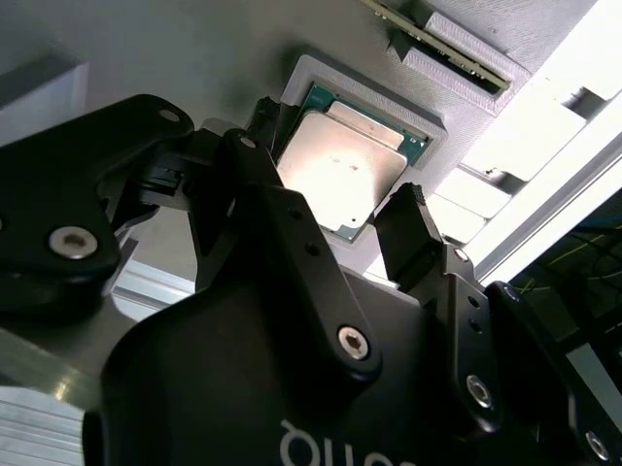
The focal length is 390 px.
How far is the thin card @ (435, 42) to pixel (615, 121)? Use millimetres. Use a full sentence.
The 3D distance between the thin card @ (435, 42) and pixel (615, 121) comes to 96mm.
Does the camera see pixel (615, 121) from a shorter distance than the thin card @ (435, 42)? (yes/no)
no
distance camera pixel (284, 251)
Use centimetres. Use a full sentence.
The distance between the lens and pixel (284, 251) is 8.1cm.
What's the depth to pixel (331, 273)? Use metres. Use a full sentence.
The z-distance from the camera to pixel (331, 273) is 0.082m.
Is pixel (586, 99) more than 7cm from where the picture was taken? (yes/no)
yes
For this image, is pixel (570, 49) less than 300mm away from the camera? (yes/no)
yes
